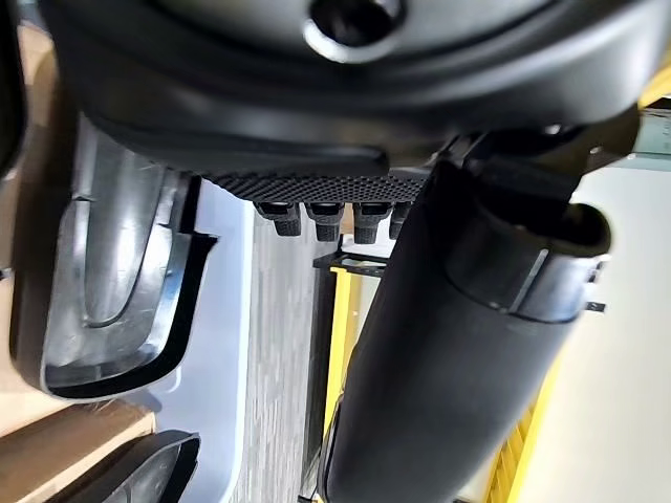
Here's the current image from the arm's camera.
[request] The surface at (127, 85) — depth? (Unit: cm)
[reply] 5.0 cm
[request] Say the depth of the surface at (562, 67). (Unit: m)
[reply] 0.045 m
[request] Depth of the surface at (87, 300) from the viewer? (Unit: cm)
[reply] 26.2 cm
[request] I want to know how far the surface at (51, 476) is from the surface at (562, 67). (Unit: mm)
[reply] 373 mm
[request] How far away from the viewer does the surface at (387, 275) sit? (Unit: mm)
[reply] 85 mm
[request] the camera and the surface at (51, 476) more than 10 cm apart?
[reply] Yes
